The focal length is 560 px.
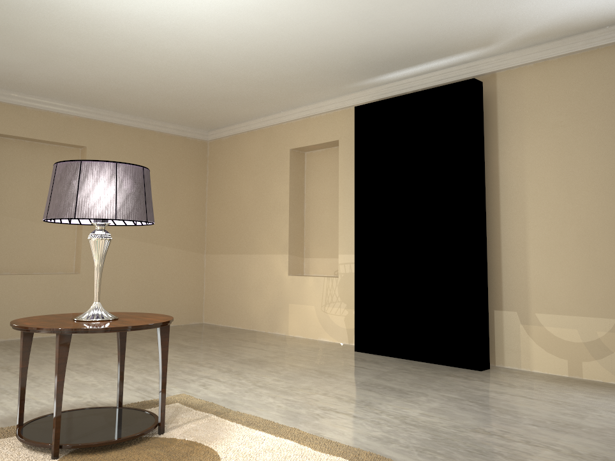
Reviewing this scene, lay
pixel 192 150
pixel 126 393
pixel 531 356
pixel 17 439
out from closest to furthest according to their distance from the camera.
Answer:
pixel 17 439, pixel 126 393, pixel 531 356, pixel 192 150

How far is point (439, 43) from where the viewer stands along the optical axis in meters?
4.07

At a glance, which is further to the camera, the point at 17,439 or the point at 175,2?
the point at 175,2

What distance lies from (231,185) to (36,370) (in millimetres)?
3220

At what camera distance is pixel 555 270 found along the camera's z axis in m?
3.98

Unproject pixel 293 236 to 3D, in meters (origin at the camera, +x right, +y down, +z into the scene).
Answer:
(-0.15, 0.06, 5.97)

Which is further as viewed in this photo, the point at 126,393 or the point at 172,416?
the point at 126,393

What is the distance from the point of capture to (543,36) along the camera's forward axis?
155 inches

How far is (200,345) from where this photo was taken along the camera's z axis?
203 inches

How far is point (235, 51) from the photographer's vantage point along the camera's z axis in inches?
169

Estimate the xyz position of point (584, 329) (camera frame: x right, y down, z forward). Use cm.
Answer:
(186, 66, 383)

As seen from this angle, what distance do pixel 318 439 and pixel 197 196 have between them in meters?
4.82

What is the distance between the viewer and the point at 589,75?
385 centimetres

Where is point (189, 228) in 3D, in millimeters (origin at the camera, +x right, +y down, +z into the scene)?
(-1425, -25, 6810)

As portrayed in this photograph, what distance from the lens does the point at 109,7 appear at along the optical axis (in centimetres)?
354

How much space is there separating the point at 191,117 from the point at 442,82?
2.96 m

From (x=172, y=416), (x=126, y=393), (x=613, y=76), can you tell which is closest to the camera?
(x=172, y=416)

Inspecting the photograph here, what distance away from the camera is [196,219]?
6.88 metres

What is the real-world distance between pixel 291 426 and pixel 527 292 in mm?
2230

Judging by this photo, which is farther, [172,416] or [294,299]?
[294,299]

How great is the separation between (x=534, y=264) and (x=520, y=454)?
6.63 feet

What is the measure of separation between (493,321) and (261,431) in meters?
2.36

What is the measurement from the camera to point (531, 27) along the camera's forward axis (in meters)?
3.76
